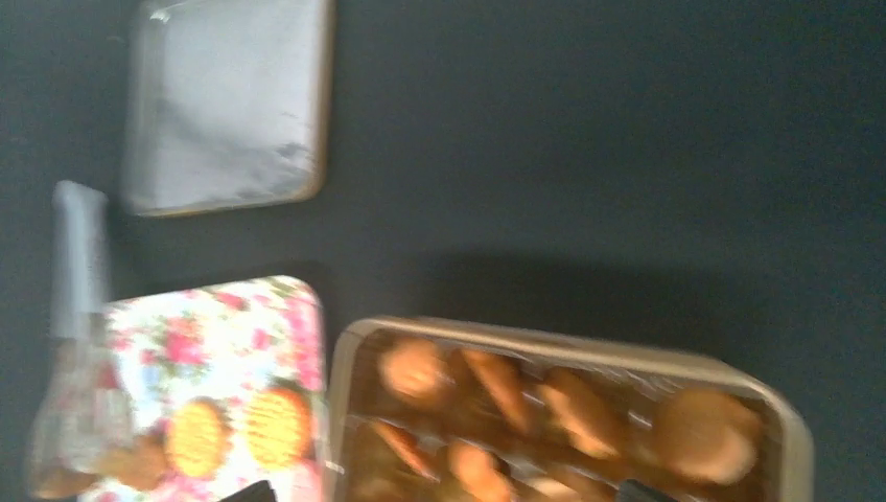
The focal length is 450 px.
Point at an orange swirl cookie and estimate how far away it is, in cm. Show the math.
Position in the image: (278, 412)
Edge pixels: (277, 388), (277, 469)
Size in pixels = 469 - 388 = 81 px
Physical size ≈ 4.8 cm
Distance from the camera = focal length × physical size / size in pixels = 450 × 4.8 / 81 = 26.7 cm
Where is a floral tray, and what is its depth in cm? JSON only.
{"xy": [210, 342], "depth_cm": 31.7}
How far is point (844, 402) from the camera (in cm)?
18.7
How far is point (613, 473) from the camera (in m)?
0.18
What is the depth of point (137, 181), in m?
0.36
